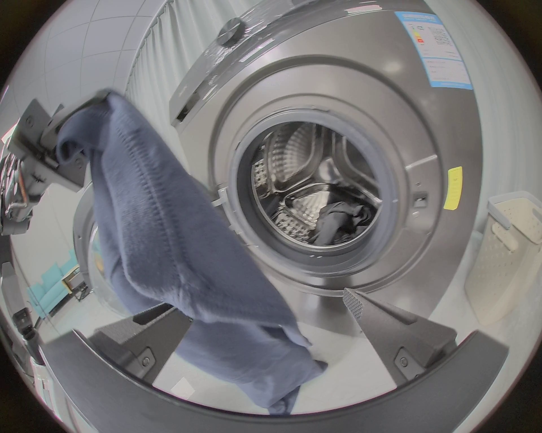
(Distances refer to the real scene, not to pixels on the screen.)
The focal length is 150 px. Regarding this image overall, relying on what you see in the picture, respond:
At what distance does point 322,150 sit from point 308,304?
0.470m

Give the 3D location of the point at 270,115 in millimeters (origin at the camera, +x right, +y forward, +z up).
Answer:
(-2, 197, 154)

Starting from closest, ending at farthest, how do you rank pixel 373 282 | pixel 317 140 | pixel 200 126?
pixel 373 282 < pixel 200 126 < pixel 317 140

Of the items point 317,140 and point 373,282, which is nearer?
point 373,282

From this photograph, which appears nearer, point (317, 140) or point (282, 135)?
point (317, 140)

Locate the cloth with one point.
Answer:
(187,247)

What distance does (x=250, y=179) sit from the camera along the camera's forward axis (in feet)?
1.182

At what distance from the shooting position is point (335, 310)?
31.9 centimetres

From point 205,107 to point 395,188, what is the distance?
14.15 inches

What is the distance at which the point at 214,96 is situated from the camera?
0.719 feet

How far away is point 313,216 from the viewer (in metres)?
0.579

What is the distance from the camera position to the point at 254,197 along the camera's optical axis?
389mm

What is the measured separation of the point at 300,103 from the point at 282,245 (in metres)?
0.316

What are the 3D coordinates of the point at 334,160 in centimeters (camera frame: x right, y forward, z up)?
(19.9, 42.6, 17.7)

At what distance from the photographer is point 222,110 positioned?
0.231m

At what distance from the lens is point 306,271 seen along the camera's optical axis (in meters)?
0.311

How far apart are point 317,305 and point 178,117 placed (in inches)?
24.29

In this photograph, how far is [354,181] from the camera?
1.415 ft
